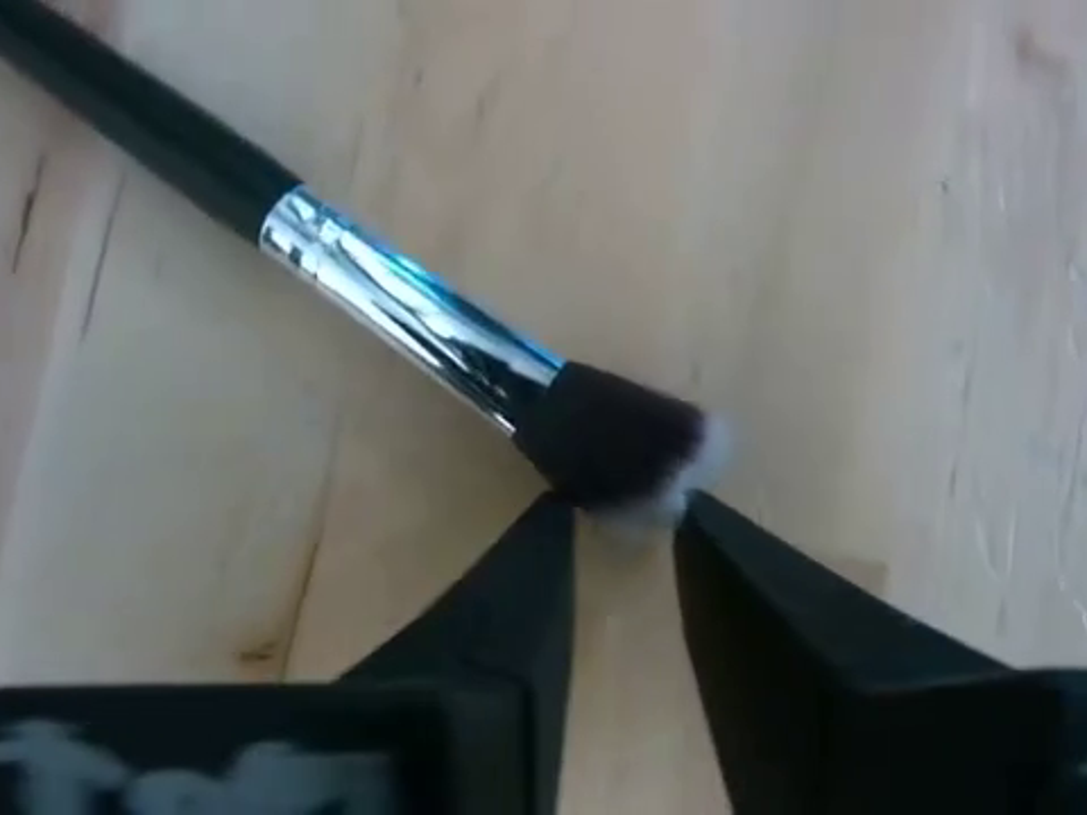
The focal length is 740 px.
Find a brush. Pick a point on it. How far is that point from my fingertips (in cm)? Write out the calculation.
Where the fingertips would meet: pixel (637, 526), depth ≈ 10.9 cm
Brush: pixel (623, 444), depth ≈ 10.2 cm
Ahead = object depth - fingertip depth = 10.2 - 10.9 = -0.7 cm
Right of the fingertips ≈ -0.3 cm
Down from the fingertips ≈ -1.2 cm
Straight-line distance = sqrt(ahead^2 + right^2 + down^2) = sqrt((-0.7)^2 + (-0.3)^2 + (-1.2)^2) = 1.4 cm
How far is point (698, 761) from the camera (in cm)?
11.5
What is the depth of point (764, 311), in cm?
11.7
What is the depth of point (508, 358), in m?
0.106
